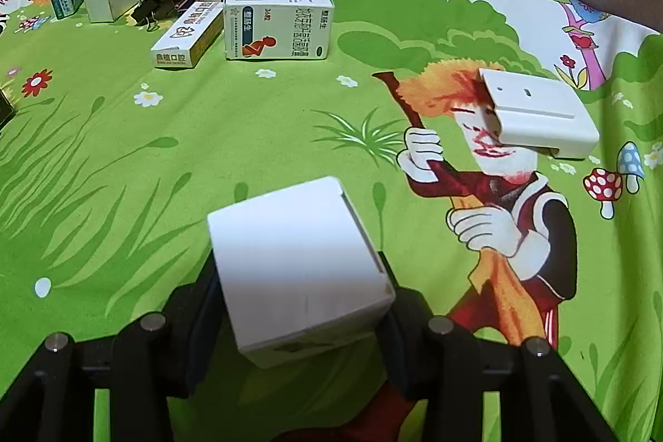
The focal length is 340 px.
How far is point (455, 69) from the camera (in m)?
0.217
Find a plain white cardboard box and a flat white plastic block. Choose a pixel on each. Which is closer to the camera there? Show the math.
Plain white cardboard box: at (299, 262), depth ≈ 8.8 cm
Flat white plastic block: at (535, 114), depth ≈ 16.3 cm
Depths: 8.8 < 16.3
Answer: plain white cardboard box
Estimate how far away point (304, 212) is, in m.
0.097
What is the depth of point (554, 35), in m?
0.244
